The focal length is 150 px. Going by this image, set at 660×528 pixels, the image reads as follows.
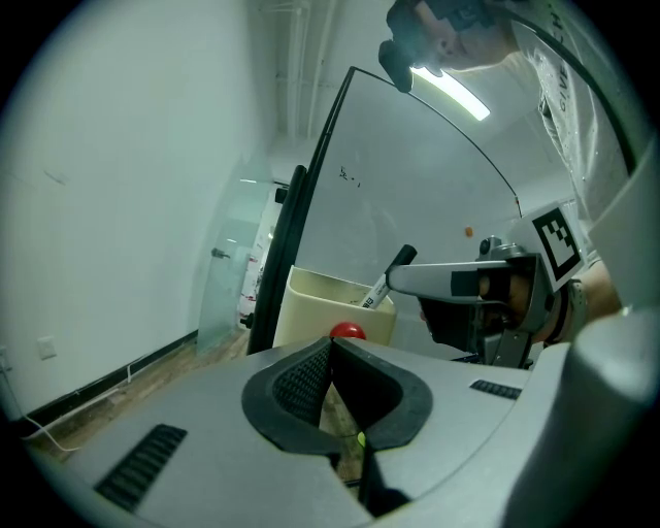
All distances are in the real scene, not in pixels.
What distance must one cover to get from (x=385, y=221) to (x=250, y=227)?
226.6 centimetres

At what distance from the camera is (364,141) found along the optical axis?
30.5 centimetres

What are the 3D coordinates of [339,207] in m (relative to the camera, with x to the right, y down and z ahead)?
(0.015, -0.100, 0.271)

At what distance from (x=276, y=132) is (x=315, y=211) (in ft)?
9.881

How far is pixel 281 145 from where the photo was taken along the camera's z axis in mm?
2229

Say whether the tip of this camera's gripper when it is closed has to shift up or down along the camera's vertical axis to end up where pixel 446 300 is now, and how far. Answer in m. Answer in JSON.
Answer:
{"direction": "up", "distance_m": 0.022}

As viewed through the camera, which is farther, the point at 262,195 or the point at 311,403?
the point at 262,195

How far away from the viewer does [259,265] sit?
92.24 inches

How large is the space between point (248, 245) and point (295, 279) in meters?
2.332

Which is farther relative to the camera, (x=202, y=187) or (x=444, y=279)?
(x=202, y=187)

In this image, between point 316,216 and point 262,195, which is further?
point 262,195

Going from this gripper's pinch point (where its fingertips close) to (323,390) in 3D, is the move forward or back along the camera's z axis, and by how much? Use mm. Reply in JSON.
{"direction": "back", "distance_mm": 18}

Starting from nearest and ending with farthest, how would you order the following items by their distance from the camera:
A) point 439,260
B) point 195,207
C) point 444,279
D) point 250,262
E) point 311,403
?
point 311,403, point 444,279, point 439,260, point 195,207, point 250,262

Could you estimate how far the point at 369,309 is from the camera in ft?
0.472

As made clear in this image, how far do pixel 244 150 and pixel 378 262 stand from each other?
216.8 cm

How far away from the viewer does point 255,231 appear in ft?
7.324

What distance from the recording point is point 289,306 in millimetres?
133

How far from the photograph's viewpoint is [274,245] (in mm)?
227

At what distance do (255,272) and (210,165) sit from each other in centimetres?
161.1

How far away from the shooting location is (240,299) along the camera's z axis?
2.203 metres

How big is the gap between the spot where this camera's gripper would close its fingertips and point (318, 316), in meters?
0.031

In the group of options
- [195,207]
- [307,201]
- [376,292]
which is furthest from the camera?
[195,207]

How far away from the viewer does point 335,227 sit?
0.265 meters

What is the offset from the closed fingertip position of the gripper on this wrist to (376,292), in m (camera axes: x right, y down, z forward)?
(0.038, -0.024, 0.042)

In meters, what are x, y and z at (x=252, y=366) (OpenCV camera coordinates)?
(-0.040, 0.052, 0.065)

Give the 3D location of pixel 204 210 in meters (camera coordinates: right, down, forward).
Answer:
(-1.235, -0.512, 1.233)

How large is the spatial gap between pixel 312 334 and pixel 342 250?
0.535 feet
